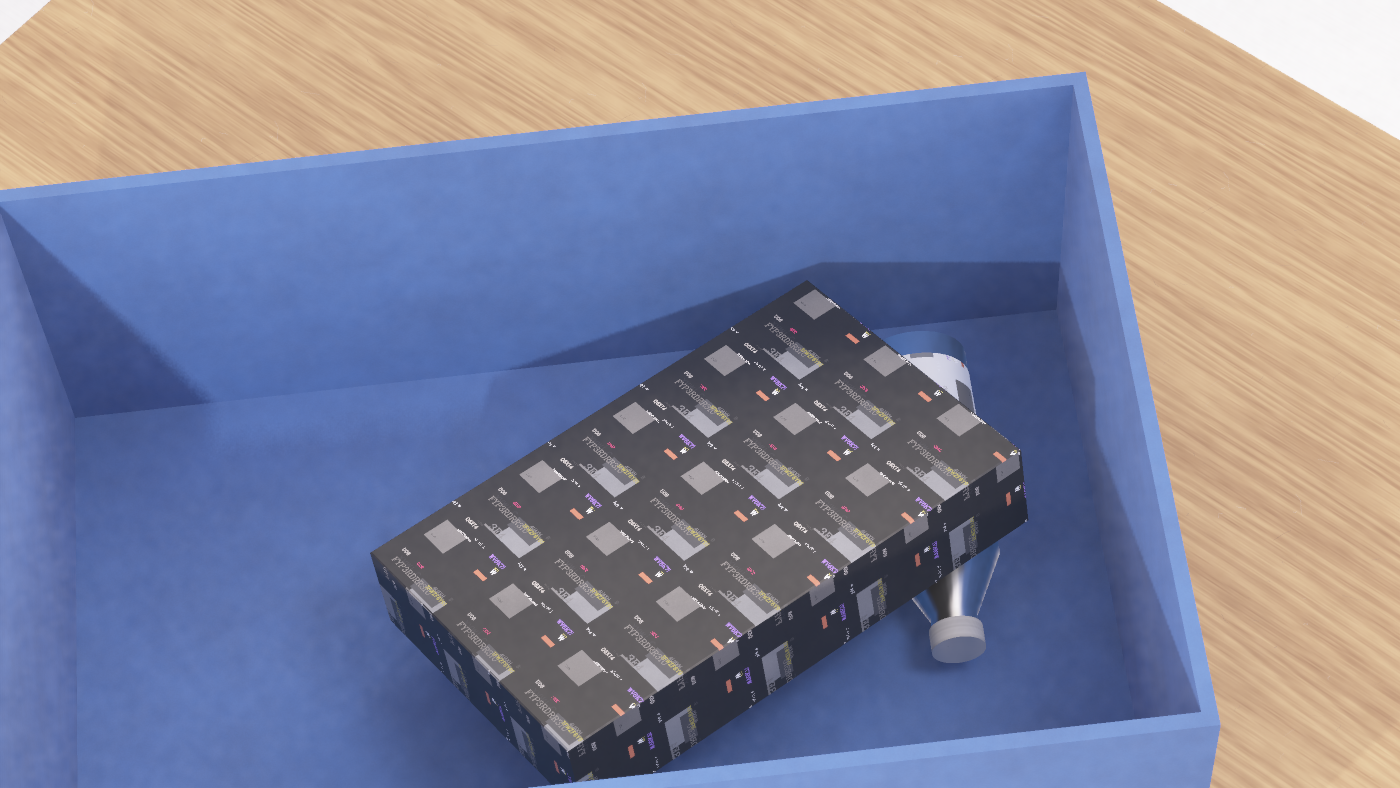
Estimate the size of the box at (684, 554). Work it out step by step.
Physical span ≈ 31.0 cm
Endpoints: (462, 693), (946, 391)
Span in the image = √((946 - 462)² + (693 - 391)²) = 570 px
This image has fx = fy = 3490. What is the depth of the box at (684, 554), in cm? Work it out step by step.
Distance = focal length × physical span / span in the image = 3490 × 31.0 / 570 = 189.8 cm
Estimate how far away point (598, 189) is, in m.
1.924
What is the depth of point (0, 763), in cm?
171.6
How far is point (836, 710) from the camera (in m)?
1.933
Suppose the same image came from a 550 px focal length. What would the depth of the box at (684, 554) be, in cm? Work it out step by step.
Distance = focal length × physical span / span in the image = 550 × 31.0 / 570 = 29.9 cm
